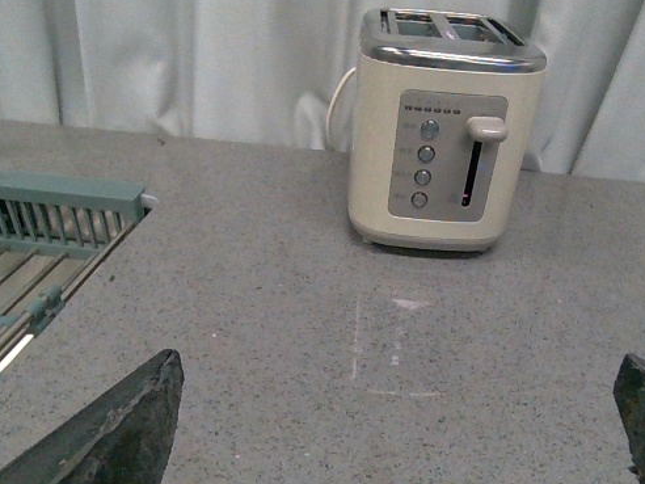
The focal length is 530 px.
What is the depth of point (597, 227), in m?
0.57
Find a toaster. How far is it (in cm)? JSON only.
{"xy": [449, 81], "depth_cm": 39.7}
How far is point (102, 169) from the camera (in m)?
0.64
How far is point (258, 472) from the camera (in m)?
0.29
